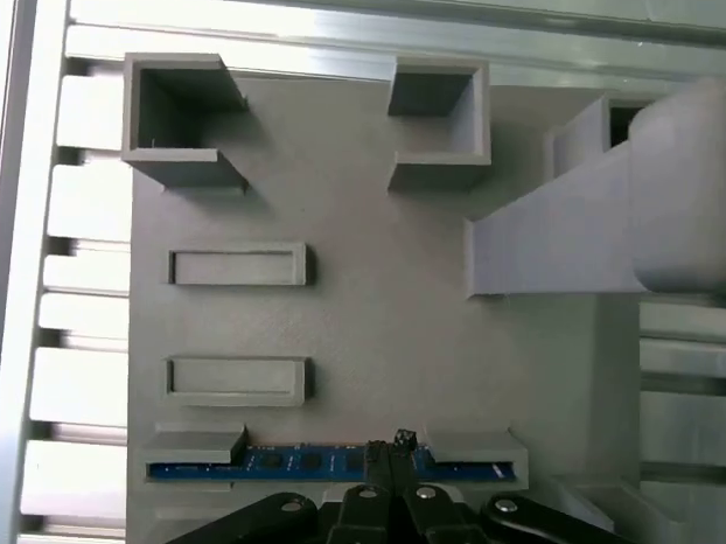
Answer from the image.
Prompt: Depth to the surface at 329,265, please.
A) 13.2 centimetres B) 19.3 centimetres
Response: B)

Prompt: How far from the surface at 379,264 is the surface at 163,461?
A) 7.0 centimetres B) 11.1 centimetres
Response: B)

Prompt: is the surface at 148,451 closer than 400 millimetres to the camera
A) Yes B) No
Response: A)

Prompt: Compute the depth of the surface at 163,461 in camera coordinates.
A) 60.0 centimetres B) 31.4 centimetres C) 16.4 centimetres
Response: C)

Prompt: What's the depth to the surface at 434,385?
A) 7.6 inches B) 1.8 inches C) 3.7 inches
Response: A)

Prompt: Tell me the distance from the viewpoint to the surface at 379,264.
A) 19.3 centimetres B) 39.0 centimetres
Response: A)

